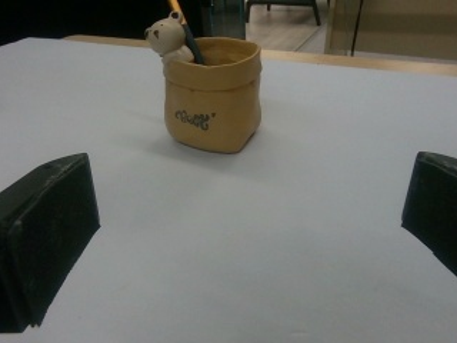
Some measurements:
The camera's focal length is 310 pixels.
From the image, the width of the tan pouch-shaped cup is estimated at 76 mm.
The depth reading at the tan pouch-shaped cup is 233 mm.
